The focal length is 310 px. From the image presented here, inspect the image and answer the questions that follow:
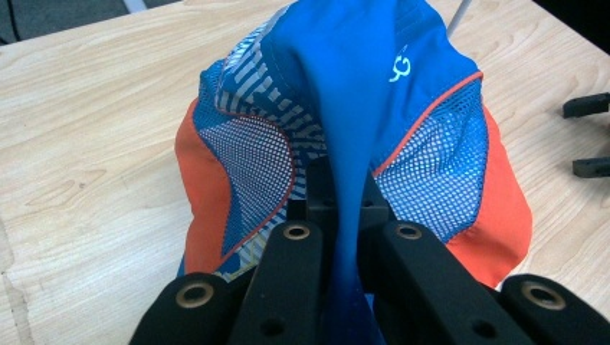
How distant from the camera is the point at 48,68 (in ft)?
1.035

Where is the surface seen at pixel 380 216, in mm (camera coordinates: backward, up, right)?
(-84, -12, 21)

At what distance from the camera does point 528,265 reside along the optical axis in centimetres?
27.5

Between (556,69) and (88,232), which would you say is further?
(556,69)

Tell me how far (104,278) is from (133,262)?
0.022 metres

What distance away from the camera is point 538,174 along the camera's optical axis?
325 mm

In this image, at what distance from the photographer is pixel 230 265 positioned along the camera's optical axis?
5.18 inches

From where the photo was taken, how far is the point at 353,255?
0.079 meters

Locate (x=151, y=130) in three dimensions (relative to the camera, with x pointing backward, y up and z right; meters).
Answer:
(-0.296, 0.040, -0.145)

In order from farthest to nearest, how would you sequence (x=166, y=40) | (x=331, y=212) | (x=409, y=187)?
(x=166, y=40)
(x=409, y=187)
(x=331, y=212)

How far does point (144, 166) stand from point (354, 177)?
0.248m

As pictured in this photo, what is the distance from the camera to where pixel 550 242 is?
289mm

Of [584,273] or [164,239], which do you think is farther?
[584,273]

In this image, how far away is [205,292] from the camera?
6.1 cm

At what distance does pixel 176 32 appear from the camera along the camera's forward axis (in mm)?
361

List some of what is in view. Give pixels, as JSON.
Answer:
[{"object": "cap", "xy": [373, 79]}]

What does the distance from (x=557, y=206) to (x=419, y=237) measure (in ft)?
1.078

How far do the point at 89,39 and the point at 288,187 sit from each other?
13.83 inches
